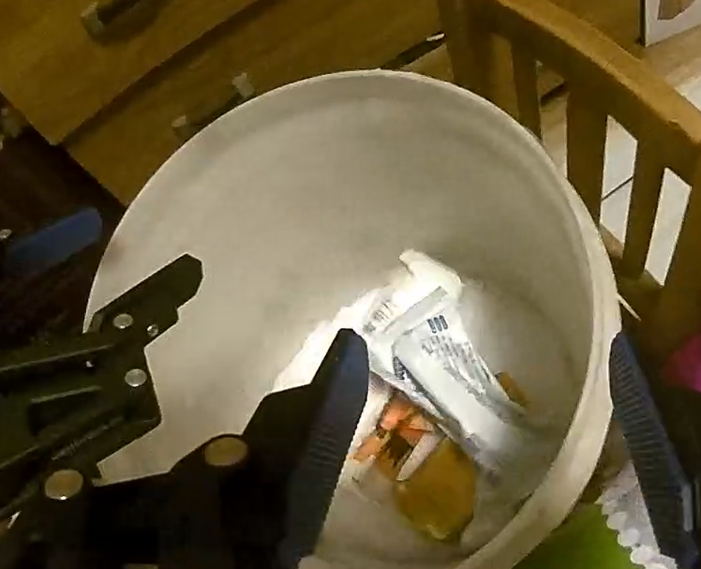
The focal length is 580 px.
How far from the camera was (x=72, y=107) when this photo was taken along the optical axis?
0.527m

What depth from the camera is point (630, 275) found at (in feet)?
1.153

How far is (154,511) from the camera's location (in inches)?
3.16

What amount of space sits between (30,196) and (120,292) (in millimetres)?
479

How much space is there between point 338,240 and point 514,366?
0.133 meters

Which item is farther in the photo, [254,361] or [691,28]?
[691,28]

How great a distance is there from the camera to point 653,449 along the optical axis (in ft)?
0.276

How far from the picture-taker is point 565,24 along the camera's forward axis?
25.4cm

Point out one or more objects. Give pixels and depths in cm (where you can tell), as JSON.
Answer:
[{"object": "wooden chair", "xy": [583, 117]}, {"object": "trash", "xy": [438, 389], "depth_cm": 30.6}, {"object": "bin", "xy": [302, 155], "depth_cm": 30.7}]

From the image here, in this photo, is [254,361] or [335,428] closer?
[335,428]

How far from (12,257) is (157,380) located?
4.53 inches

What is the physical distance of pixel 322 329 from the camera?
41.6cm

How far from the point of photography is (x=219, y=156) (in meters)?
0.296

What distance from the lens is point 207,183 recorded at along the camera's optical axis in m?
0.302

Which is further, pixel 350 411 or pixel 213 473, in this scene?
pixel 350 411

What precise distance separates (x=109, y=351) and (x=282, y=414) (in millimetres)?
101

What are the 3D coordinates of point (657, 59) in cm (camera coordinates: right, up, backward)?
(48.9, 36.1, -78.7)

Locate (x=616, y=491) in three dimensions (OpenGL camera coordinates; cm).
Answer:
(9.2, -8.0, -18.7)
